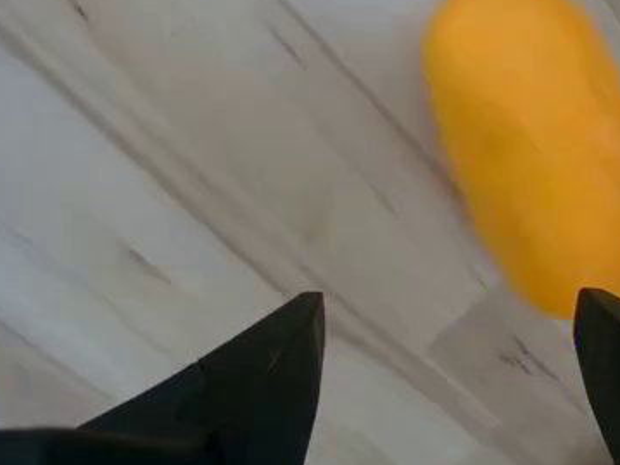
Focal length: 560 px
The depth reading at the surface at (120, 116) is 18.9 cm.
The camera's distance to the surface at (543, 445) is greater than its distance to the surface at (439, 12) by 6.4 cm.
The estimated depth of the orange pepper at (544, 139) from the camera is 14.8 cm.
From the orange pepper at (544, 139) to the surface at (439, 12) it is 4.9 cm.
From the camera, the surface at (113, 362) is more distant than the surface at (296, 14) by 4.0 cm.
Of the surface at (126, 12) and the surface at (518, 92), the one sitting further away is the surface at (126, 12).
